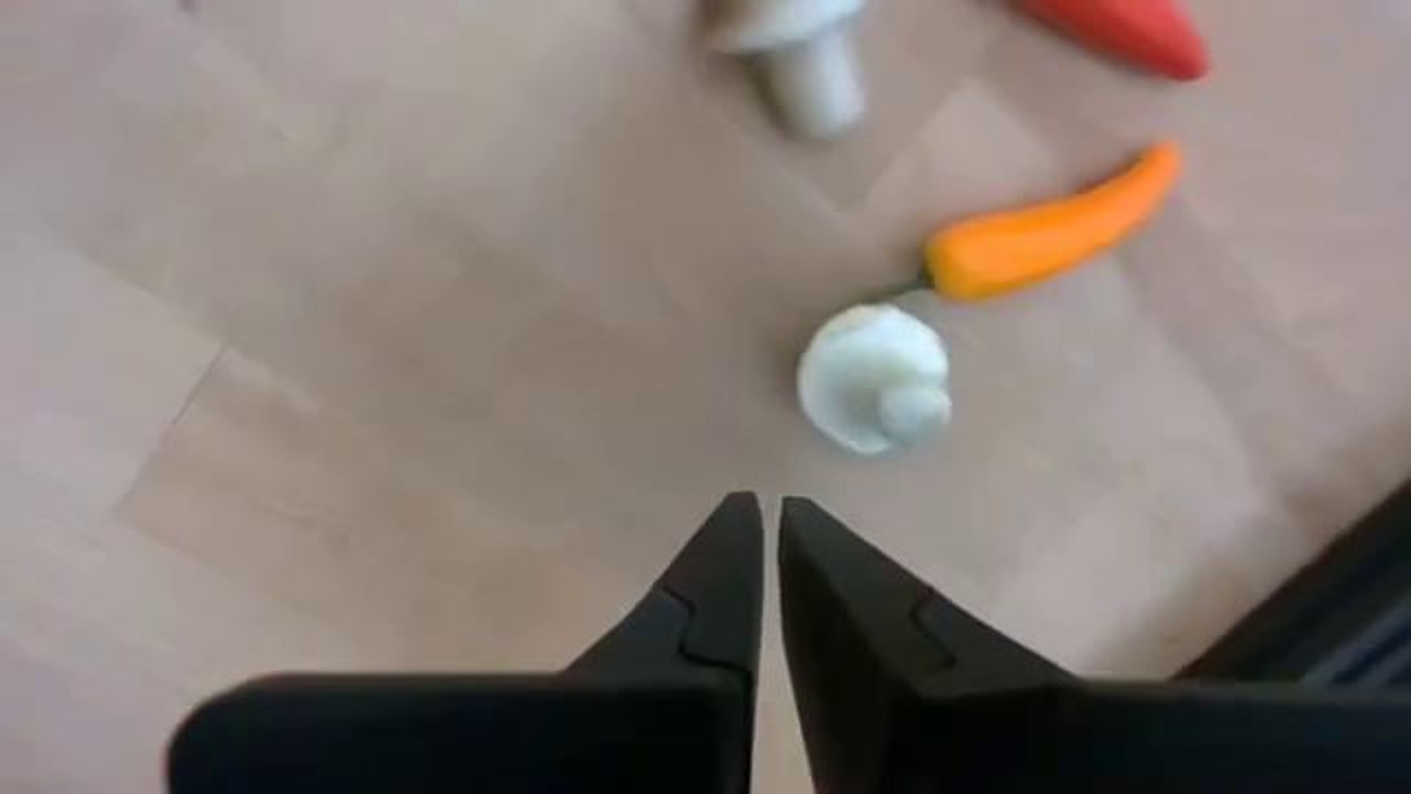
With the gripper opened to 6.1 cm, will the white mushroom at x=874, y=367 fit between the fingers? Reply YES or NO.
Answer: YES
